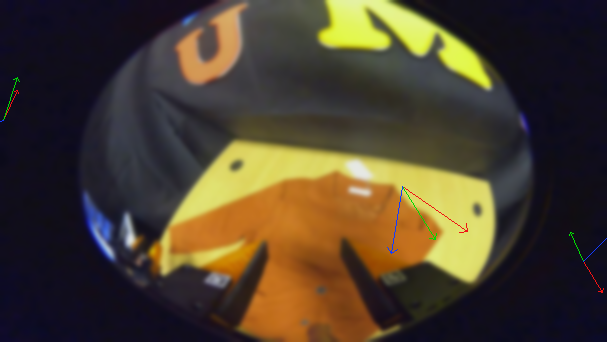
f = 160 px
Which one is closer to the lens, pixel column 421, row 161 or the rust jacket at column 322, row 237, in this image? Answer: rust jacket at column 322, row 237
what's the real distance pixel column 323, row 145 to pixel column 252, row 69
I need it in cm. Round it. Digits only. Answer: 32
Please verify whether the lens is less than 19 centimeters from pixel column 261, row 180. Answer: No.
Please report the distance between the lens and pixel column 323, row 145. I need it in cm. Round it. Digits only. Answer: 46
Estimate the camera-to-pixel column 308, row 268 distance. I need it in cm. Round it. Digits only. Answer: 25
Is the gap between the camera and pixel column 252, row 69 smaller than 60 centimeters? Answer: Yes.
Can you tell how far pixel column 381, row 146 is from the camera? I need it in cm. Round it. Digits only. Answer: 38
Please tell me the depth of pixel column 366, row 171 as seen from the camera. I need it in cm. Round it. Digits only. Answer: 41
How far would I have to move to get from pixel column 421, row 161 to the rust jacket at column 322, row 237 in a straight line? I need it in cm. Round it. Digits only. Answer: 38
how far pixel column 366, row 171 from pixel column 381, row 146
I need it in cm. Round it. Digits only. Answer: 9
